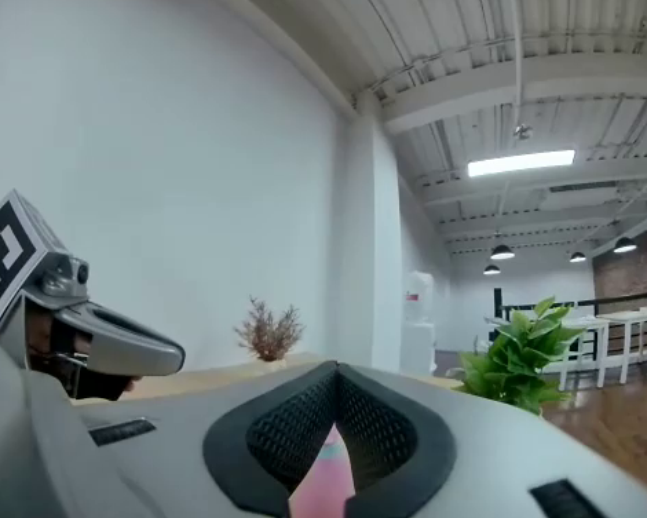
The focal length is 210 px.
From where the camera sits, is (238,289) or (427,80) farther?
(427,80)

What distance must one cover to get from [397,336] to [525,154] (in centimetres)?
201.9

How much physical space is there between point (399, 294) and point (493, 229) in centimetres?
326.6

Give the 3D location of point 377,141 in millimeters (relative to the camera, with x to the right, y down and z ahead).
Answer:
(407, -907, 1431)

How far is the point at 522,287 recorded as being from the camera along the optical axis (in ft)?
10.166

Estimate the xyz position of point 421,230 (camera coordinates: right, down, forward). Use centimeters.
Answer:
(152.6, -44.0, 300.0)

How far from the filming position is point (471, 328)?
3.633 meters

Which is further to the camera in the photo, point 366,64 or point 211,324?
point 366,64

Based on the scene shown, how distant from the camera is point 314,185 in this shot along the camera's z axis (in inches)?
48.37

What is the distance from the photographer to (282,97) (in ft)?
3.458

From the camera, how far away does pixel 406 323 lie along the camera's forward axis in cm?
165.6

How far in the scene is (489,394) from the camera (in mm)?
225

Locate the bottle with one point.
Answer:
[320, 491]

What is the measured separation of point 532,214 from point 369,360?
13.785 feet

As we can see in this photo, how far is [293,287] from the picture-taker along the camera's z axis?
1.084m

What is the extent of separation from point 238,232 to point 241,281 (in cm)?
21.4

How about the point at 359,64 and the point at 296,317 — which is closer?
the point at 296,317

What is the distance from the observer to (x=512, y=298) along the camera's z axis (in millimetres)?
3195
